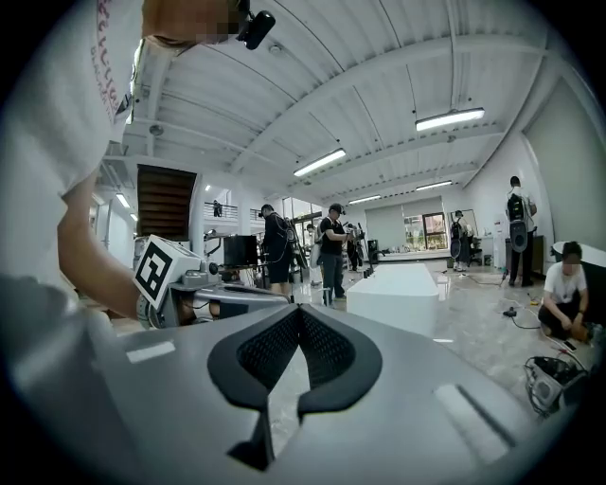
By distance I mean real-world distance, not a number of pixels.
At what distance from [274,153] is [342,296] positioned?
3.03 metres

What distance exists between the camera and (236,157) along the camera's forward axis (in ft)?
8.33

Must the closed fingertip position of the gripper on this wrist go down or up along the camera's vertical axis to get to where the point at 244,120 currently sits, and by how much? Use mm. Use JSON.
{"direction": "up", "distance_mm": 1861}

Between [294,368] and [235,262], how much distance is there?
5.528 feet

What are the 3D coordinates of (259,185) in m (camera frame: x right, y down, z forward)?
(-1.074, -1.400, 3.404)

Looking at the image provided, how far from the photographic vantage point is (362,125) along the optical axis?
187.4 cm

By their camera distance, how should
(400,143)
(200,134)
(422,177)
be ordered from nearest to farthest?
1. (200,134)
2. (400,143)
3. (422,177)

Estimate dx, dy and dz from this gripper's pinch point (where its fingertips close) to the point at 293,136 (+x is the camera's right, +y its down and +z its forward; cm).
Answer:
(-15.5, -186.8, 207.2)

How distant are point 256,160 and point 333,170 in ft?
5.96

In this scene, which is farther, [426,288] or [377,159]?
[377,159]

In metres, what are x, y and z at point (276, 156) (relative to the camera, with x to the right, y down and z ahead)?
(-0.550, -1.753, 2.715)

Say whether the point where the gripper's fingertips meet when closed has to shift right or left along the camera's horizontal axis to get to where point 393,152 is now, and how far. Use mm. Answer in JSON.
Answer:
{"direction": "right", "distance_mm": 1827}

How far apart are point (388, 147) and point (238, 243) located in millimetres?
3385

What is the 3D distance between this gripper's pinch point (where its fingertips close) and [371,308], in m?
1.17

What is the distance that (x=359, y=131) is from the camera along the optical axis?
6.591 ft

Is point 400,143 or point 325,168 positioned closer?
point 400,143

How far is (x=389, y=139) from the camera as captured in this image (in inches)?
83.58

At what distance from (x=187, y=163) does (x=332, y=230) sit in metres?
2.96

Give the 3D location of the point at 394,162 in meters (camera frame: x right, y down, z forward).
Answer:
(2.265, -1.920, 2.901)

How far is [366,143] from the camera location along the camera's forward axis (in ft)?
7.61

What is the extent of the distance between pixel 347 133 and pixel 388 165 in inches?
67.44

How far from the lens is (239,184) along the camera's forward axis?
3032mm

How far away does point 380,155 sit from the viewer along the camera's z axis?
8.147 feet

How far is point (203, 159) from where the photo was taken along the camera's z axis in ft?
7.53

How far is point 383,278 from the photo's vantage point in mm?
1367

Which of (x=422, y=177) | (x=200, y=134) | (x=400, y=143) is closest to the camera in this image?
(x=200, y=134)

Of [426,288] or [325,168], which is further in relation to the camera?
[325,168]
